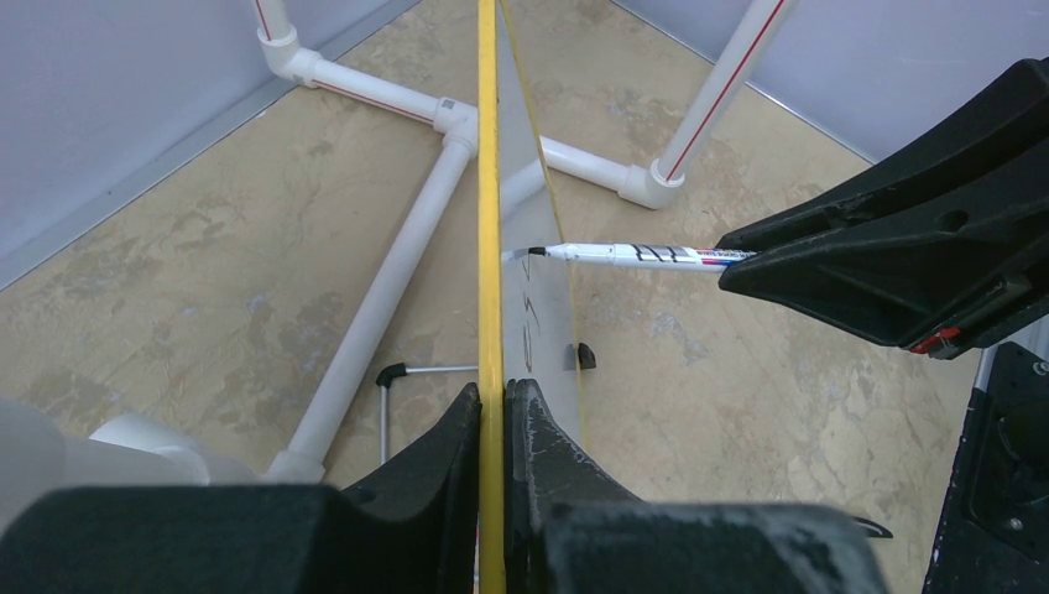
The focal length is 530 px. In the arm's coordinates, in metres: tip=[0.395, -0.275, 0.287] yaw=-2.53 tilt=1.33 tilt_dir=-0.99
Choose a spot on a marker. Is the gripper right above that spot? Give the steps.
Marker: at (614, 254)
Going straight down, the gripper lands at: (469, 507)
Offset right in the picture ≈ 0.047 m
Offset up in the picture ≈ 0.072 m
Picture right, in the arm's axes = (cos(yaw), sin(yaw)) = (cos(-2.53), sin(-2.53)) = (-0.819, -0.574)
Picture up, in the arm's axes = (-sin(yaw), cos(yaw)) = (0.574, -0.819)
Move = offset right * picture right + offset up * picture up = 0.047 * (-0.819, -0.574) + 0.072 * (0.574, -0.819) = (0.003, -0.086) m
Goal = tip + move = (0.395, -0.275) + (0.003, -0.086) = (0.398, -0.361) m
Length of the move = sqrt(0.003^2 + (-0.086)^2) = 0.086 m
Lined up (within 0.02 m)? 0.086 >= 0.02, so no
